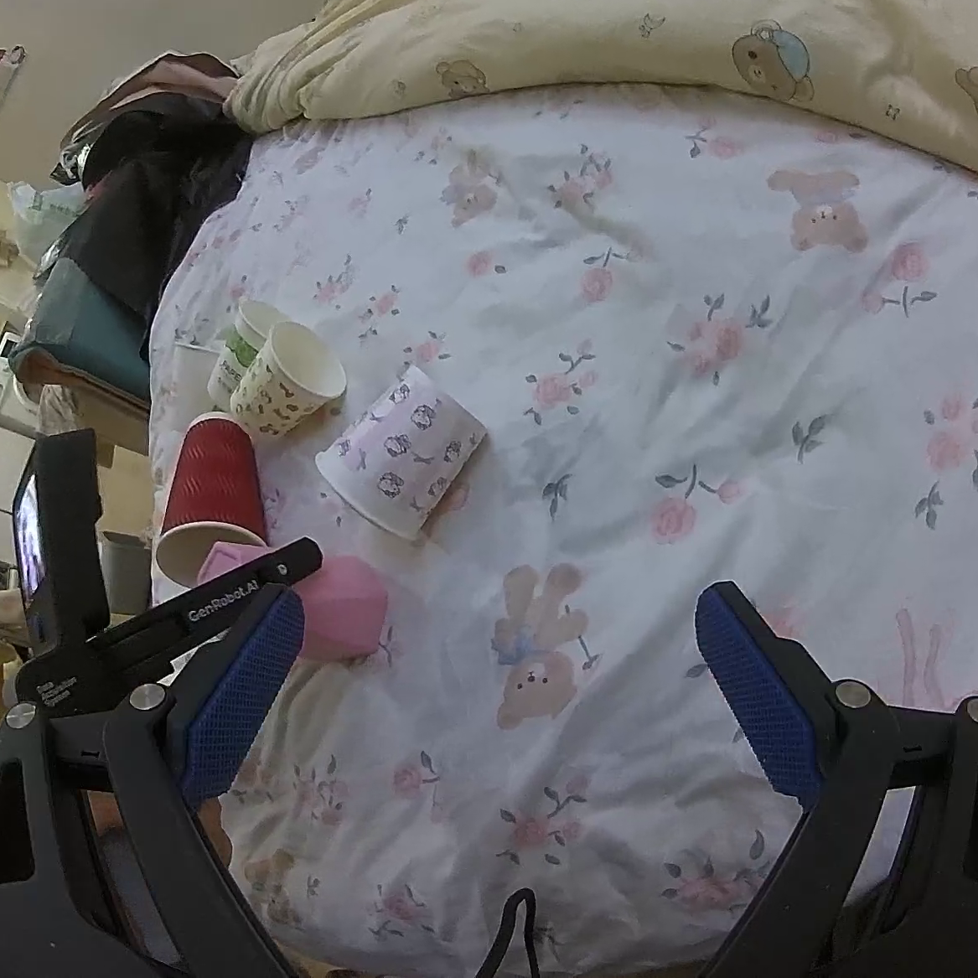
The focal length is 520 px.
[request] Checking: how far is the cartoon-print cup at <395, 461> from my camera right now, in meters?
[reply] 0.247 meters from the camera.
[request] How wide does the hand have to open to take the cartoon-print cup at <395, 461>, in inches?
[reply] Approximately 2.8 inches.
